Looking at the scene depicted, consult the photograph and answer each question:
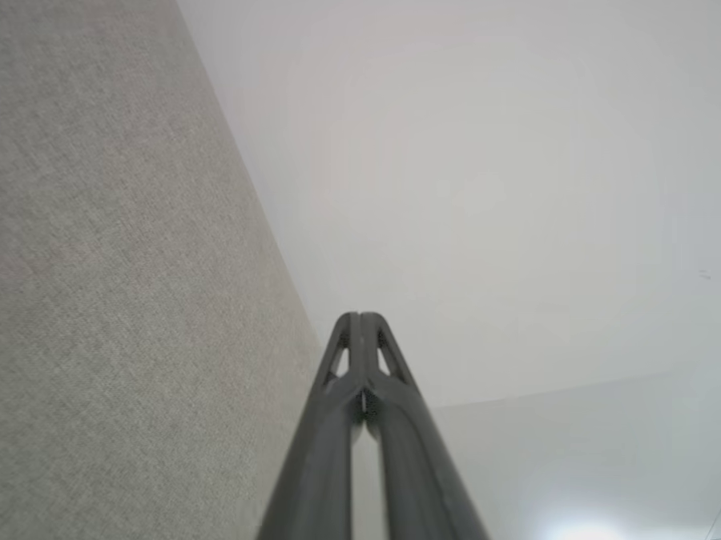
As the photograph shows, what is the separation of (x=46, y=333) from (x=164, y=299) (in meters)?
0.07

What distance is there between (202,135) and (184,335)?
0.17 meters

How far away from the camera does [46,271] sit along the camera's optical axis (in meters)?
0.16

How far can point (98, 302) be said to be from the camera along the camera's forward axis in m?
0.18

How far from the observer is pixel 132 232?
8.45 inches

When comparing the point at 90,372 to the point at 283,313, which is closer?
the point at 90,372

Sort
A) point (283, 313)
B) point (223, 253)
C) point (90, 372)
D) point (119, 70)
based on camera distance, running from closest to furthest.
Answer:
point (90, 372) → point (119, 70) → point (223, 253) → point (283, 313)

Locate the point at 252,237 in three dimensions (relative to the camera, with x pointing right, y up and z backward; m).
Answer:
(-0.100, 0.031, -0.365)

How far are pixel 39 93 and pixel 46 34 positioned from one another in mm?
36

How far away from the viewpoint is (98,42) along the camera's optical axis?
221 mm

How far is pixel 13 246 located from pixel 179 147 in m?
0.15

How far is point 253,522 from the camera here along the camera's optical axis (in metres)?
0.27

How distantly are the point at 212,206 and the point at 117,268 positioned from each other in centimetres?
11.5

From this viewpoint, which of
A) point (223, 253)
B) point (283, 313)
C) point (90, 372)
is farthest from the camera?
point (283, 313)

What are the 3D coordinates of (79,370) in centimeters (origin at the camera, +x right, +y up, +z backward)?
(-12.2, -4.4, -17.0)

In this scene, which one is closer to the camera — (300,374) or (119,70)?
(119,70)

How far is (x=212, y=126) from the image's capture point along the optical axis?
338mm

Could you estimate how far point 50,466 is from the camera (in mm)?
153

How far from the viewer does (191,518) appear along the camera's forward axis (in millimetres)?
218

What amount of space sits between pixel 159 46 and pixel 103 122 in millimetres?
110

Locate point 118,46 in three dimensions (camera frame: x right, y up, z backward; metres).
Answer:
(-0.148, 0.138, -0.237)

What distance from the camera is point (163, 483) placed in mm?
204
